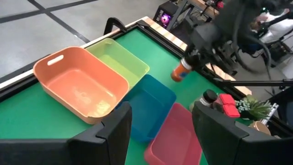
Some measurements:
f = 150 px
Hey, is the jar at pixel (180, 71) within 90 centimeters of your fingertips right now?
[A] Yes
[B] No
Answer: [A] Yes
